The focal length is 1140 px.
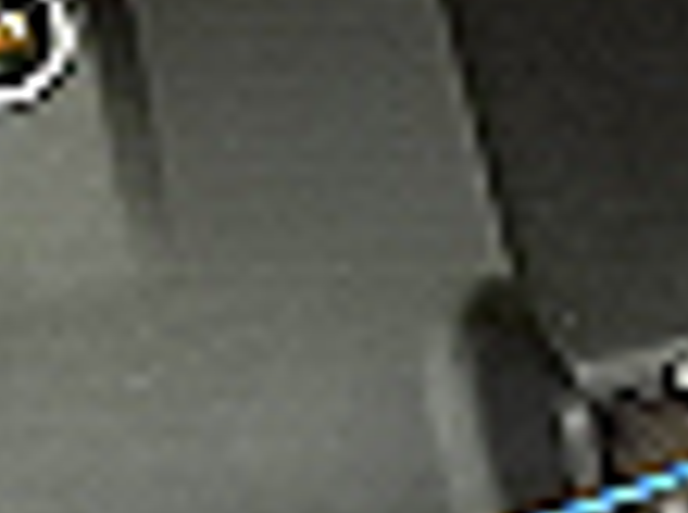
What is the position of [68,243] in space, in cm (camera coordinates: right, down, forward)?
(-9.9, -0.6, 44.4)

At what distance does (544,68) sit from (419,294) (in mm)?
120

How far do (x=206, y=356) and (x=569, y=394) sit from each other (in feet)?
0.456

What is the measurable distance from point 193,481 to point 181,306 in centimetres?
6.4

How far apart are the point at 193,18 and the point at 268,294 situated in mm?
114

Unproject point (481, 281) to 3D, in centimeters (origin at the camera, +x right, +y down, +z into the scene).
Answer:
(5.5, 1.0, 45.0)

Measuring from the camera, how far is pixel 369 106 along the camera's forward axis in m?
0.462

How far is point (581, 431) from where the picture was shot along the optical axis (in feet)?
1.436

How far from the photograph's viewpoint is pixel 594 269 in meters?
0.460

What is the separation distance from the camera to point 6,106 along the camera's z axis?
44.8 centimetres

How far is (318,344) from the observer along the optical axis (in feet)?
1.452

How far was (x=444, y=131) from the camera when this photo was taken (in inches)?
18.18

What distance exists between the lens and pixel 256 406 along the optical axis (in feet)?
1.440

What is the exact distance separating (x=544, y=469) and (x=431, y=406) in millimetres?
49

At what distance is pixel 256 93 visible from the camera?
0.459 meters

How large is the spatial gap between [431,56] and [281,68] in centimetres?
6.1

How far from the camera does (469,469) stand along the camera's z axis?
434mm

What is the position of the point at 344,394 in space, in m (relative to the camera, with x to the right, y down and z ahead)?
(0.001, 0.052, 0.439)
